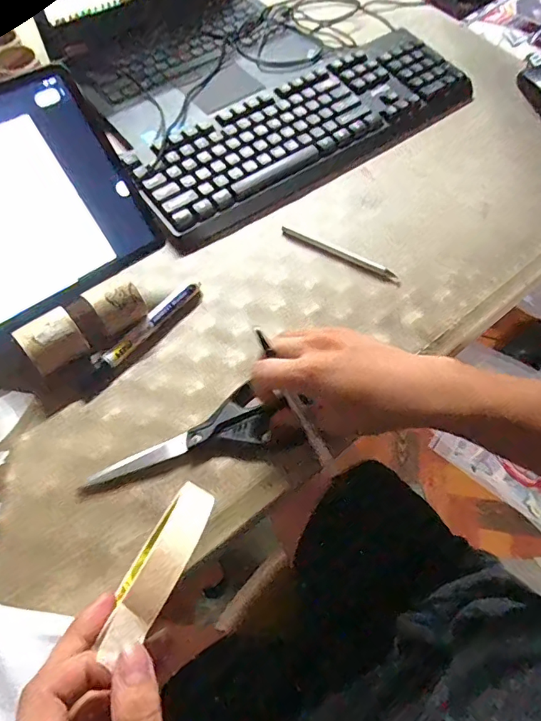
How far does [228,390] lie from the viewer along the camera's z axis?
0.400 metres

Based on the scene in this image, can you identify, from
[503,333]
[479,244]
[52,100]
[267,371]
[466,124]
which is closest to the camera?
[267,371]

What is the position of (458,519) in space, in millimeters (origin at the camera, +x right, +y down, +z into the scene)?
(449, 380, 1127)

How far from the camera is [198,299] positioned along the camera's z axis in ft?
1.476

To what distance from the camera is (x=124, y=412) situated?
1.265 ft

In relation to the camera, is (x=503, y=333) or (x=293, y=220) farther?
(x=503, y=333)

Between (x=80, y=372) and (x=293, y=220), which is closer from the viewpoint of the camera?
(x=80, y=372)

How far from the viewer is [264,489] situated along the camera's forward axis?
36.1 centimetres

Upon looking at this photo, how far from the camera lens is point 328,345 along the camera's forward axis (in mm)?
332

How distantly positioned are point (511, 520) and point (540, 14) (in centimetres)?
103.4

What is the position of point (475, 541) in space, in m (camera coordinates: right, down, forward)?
(0.485, 0.429, 1.112)

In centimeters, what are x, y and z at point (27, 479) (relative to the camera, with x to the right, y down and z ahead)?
(-18.1, 8.9, 35.0)

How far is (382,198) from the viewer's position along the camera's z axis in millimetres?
530

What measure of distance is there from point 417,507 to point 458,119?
0.496m

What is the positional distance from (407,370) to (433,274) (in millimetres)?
197

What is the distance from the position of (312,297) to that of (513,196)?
0.914 feet

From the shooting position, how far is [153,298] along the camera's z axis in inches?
17.13

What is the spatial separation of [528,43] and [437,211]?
537mm

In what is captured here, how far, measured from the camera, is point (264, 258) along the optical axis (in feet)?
1.581

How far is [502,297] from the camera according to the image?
0.470 metres

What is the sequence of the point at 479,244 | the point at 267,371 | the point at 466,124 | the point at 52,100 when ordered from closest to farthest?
1. the point at 267,371
2. the point at 52,100
3. the point at 479,244
4. the point at 466,124

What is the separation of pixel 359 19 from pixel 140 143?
1.367ft

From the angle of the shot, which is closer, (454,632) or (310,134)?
(454,632)
